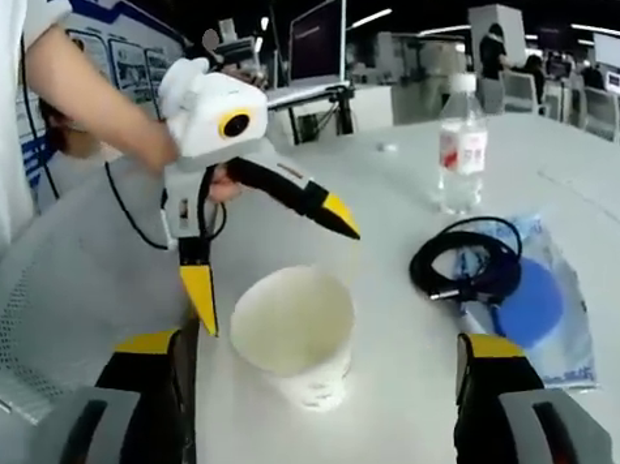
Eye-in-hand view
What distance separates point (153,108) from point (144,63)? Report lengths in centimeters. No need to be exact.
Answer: 59 centimeters
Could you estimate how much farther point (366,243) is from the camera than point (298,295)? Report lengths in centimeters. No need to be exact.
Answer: 16 centimeters
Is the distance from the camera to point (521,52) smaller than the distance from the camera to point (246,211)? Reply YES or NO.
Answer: NO
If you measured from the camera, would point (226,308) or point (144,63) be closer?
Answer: Point (226,308)
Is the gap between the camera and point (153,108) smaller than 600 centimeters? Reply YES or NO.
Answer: YES
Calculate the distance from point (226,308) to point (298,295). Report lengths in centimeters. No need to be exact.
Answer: 14 centimeters
